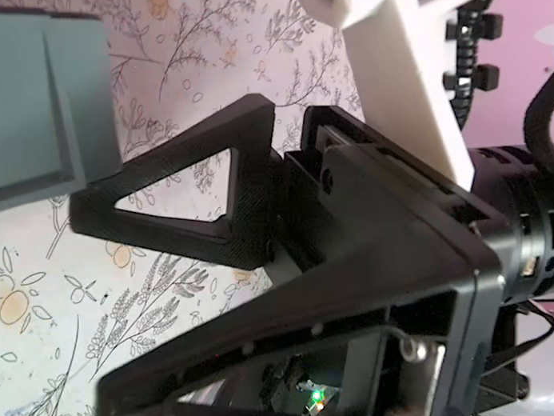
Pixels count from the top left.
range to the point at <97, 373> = 0.272 metres
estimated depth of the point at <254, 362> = 0.130 metres
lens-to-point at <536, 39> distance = 0.517 metres
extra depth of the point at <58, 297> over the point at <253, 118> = 0.061 metres
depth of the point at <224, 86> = 0.350 metres
